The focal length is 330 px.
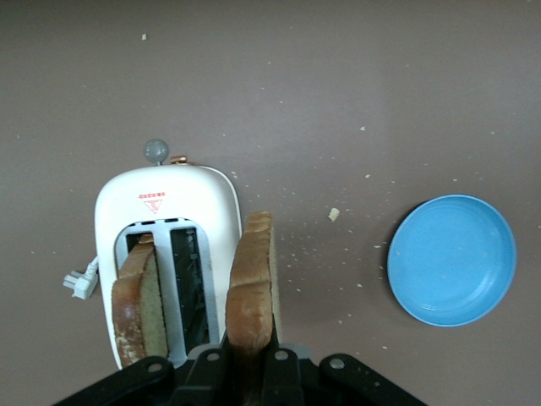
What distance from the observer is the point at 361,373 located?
0.347 feet

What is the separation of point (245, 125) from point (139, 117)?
14.7 cm

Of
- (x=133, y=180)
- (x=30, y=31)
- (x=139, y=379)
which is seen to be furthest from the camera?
(x=30, y=31)

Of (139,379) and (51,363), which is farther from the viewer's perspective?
(51,363)

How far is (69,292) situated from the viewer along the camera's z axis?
46.3cm

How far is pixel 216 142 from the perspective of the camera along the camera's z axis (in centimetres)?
46.2

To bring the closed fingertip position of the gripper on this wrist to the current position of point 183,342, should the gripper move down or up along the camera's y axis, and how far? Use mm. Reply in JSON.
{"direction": "down", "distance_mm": 71}

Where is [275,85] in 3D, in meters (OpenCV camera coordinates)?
(0.004, -0.172, 0.462)

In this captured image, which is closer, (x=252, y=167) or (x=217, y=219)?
(x=217, y=219)

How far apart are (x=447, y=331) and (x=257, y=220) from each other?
466 mm

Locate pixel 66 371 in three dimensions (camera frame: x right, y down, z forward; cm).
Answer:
(-30.1, 24.0, 47.2)

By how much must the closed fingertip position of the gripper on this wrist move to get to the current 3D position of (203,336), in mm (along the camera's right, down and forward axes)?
(-63, 73, 175)

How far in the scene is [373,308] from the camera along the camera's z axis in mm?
499

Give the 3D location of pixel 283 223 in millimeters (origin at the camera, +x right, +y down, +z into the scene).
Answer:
(15, 25, 479)

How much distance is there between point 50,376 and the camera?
18.54 inches

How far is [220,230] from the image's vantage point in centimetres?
31.4

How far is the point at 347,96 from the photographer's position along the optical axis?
471mm

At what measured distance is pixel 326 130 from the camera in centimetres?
47.3

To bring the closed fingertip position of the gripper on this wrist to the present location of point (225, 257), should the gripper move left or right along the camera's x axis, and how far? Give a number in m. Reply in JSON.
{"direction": "left", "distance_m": 0.036}

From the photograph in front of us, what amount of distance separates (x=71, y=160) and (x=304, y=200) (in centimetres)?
33.0

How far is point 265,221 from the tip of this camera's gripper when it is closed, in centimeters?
6.1

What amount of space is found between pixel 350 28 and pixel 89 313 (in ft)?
1.816

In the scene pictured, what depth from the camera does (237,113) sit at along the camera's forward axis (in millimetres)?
461

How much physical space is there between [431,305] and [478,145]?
25.4 centimetres

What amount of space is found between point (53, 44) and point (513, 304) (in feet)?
2.550

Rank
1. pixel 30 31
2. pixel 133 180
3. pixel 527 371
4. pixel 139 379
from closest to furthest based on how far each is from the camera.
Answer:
pixel 139 379, pixel 133 180, pixel 30 31, pixel 527 371

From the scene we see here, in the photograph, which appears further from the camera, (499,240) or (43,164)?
(499,240)
